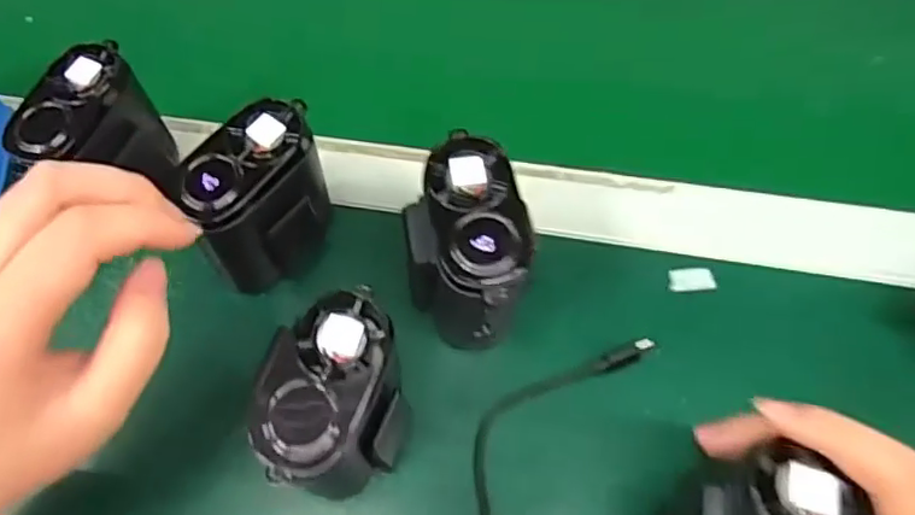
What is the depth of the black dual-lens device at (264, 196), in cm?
31.9
